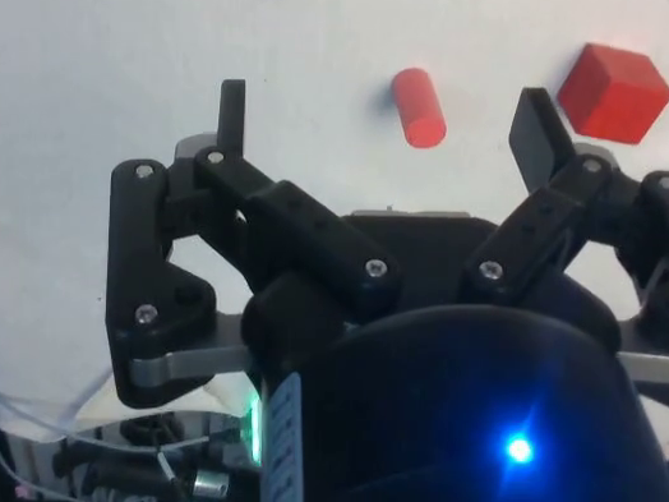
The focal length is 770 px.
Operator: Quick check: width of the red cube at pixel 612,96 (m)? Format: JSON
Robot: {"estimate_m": 0.067}
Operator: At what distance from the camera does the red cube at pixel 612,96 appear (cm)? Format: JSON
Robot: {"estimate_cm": 53.8}
